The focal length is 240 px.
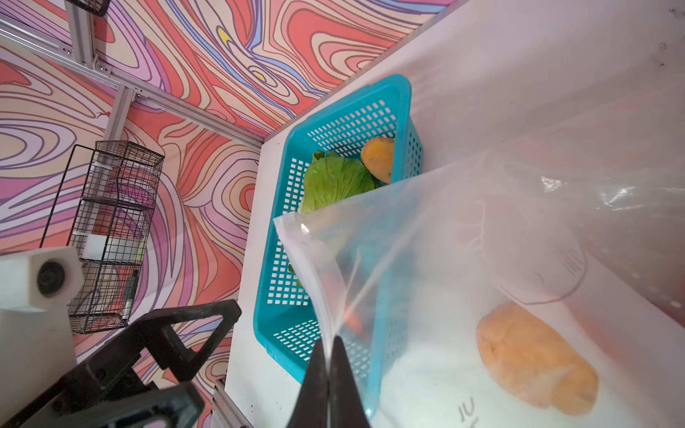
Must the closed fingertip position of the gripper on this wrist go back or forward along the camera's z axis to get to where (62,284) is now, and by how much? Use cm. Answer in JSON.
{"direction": "forward", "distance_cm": 5.8}

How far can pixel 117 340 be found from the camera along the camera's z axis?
0.177 meters

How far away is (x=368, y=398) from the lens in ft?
0.791

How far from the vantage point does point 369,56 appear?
0.499 meters

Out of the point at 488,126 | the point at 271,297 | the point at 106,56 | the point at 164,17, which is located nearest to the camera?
the point at 488,126

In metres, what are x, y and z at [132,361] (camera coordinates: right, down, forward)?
(-0.148, 0.105, 0.181)

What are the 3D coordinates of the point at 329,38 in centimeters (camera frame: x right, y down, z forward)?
(0.2, -32.6, 47.5)

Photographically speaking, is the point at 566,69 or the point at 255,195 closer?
the point at 566,69

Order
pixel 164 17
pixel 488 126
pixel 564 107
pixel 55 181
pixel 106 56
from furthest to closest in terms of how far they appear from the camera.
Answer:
pixel 106 56 > pixel 55 181 > pixel 164 17 > pixel 488 126 > pixel 564 107

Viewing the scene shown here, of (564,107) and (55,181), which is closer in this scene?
(564,107)

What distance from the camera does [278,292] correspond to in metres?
0.426

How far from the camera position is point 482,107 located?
302 mm

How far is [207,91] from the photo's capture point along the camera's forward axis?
2.183 feet

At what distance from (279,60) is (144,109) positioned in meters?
0.422

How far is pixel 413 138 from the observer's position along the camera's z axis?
289mm

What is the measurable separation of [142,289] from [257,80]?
58.8 centimetres

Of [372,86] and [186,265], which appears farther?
[186,265]

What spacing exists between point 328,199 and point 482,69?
0.861 feet

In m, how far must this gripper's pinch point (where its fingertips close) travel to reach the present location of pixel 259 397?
0.562

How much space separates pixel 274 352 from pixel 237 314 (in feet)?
0.547

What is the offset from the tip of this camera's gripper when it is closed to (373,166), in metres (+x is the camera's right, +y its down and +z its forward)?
(0.064, -0.113, 0.246)

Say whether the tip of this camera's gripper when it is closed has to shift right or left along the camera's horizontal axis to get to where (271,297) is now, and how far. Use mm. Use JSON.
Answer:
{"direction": "left", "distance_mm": 98}

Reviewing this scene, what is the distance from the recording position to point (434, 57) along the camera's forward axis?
1.227 feet

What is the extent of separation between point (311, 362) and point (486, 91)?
359 mm

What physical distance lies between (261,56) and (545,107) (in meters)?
0.528

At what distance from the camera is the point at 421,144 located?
32.2 cm

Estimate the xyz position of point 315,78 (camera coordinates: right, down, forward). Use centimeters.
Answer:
(-3.1, -30.3, 57.5)
